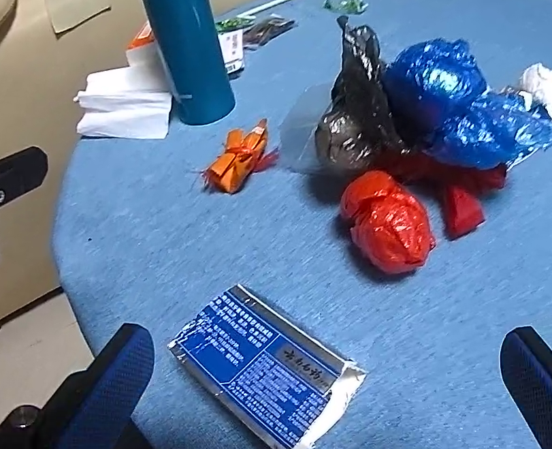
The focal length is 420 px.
Question: Which is closer to the camera if you compare the point at (x=18, y=52) and the point at (x=388, y=58)?
[A] the point at (x=18, y=52)
[B] the point at (x=388, y=58)
Answer: B

Question: What depth would a depth sensor at the camera report for the point at (x=17, y=54)?
[A] 37.3 cm
[B] 55.4 cm
[C] 82.5 cm
[D] 25.0 cm
Answer: B

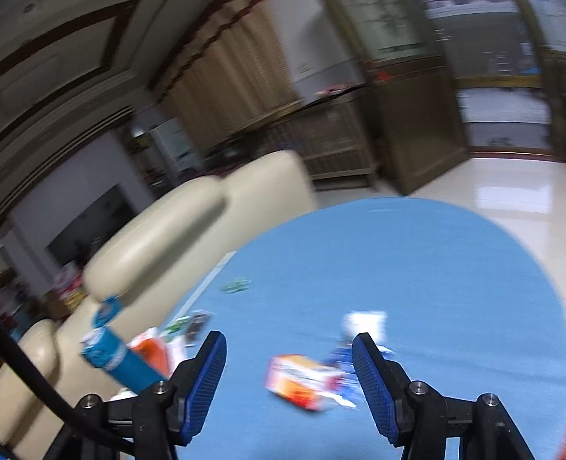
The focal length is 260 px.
Question: Which is closer to the camera if you compare the point at (x=323, y=169) and the point at (x=218, y=346)?
[A] the point at (x=323, y=169)
[B] the point at (x=218, y=346)
Answer: B

Question: What depth would a depth sensor at the camera report for the point at (x=158, y=92)?
[A] 691.3 cm
[B] 380.4 cm
Answer: B

